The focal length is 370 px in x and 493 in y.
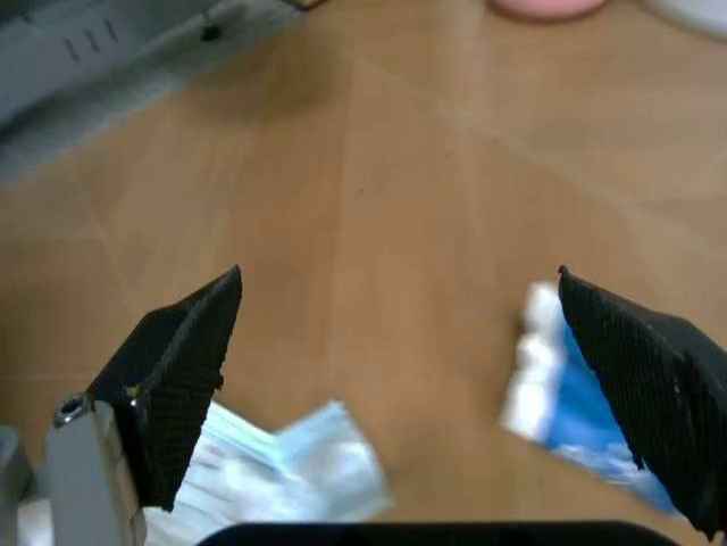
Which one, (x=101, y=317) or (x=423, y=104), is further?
(x=423, y=104)

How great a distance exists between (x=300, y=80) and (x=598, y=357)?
1.861 feet

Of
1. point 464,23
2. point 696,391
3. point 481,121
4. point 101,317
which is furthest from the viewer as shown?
point 464,23

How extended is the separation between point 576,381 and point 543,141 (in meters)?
0.254

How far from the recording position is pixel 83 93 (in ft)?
2.150

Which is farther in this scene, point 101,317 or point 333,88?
point 333,88

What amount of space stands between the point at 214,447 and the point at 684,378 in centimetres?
28.1

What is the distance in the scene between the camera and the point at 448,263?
0.358 m

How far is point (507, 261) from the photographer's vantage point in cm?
35.1

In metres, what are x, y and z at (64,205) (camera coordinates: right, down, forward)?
(-0.392, -0.072, 0.483)

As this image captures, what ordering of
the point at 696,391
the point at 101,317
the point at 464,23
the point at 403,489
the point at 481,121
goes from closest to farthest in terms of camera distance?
the point at 696,391 → the point at 403,489 → the point at 101,317 → the point at 481,121 → the point at 464,23

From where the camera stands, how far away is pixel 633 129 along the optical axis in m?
0.421

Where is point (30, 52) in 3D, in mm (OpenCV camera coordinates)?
(-494, -252, 547)

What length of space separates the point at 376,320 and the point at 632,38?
0.502m

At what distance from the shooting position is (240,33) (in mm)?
701

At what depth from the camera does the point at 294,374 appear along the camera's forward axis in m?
0.318

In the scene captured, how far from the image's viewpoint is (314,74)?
586 mm

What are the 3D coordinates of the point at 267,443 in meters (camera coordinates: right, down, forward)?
(-0.070, 0.093, 0.277)

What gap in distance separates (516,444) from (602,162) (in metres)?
0.275

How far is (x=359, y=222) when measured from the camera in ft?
1.323

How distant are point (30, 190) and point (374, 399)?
0.545 meters

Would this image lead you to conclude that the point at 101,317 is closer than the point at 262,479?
No

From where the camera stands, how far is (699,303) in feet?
0.992
